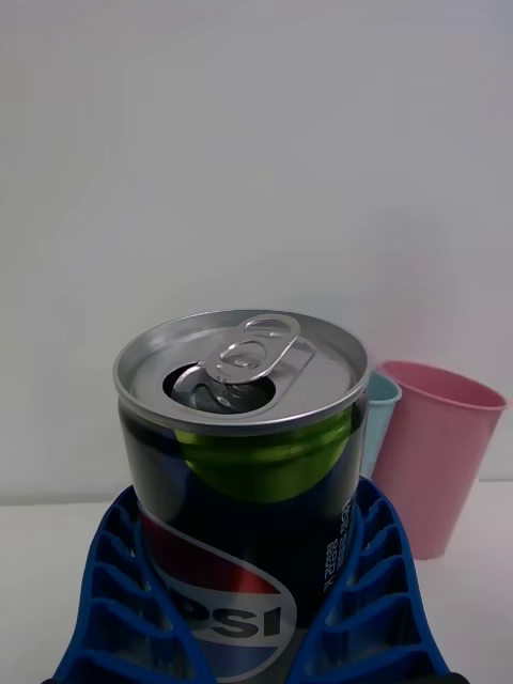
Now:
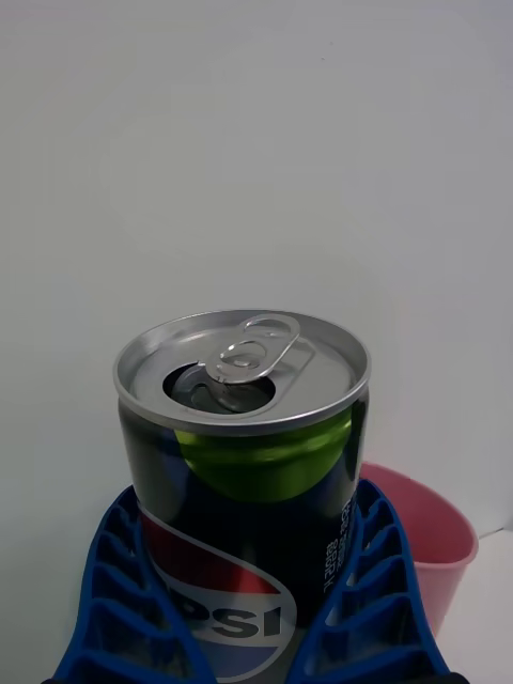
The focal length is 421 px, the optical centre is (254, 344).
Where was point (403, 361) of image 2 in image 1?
[468, 290]
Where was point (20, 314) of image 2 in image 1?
[218, 230]
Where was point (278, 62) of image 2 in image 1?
[370, 74]
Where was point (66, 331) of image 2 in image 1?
[239, 242]
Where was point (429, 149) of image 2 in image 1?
[489, 122]
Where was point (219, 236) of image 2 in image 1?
[329, 188]
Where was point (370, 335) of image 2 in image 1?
[438, 265]
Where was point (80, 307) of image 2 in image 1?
[248, 228]
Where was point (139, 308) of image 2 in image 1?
[279, 231]
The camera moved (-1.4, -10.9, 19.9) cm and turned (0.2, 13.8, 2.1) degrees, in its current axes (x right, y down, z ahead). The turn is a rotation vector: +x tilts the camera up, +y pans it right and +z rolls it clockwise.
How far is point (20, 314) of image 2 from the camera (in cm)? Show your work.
Same point in image 1: (218, 230)
Lens distortion: small
With the camera's turn undone = (218, 230) rotated by (-0.2, -13.8, -2.1) degrees = (107, 229)
Shift in x = 107 - 20 = 87 px
Pixels from centre = 107 - 254 = -147 px
Depth = (focal length · move right - pixels from centre · move ahead) / shift = (421 · (-1.4) - (-147) · 19.9) / 87 = (-589.4 - (-2925.3)) / 87 = 2335.9 / 87 = 26.8 cm
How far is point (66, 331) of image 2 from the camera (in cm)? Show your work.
Same point in image 1: (239, 242)
Lens distortion: small
With the camera's turn undone = (239, 242) rotated by (-0.2, -13.8, -2.1) degrees = (131, 242)
Shift in y = 242 - 331 = -89 px
Pixels from centre = 242 - 344 = -102 px
Depth = (focal length · move down - pixels from centre · move ahead) / shift = (421 · (-10.9) - (-102) · 19.9) / (-89) = (-4588.9 - (-2029.8)) / (-89) = -2559.1 / (-89) = 28.8 cm
